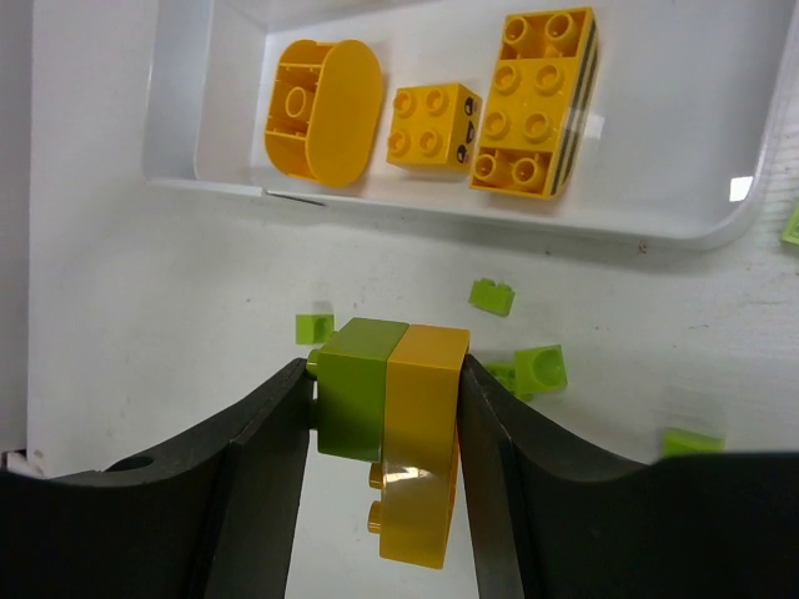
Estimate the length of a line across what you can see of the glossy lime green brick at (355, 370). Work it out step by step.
Real size ≈ 4.2 cm
Edges: (338, 455), (366, 319)
Apparent size = √((366 - 338)² + (455 - 319)²) = 139 px
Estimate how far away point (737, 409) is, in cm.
15.2
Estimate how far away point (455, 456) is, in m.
0.136
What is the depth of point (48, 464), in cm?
54.9
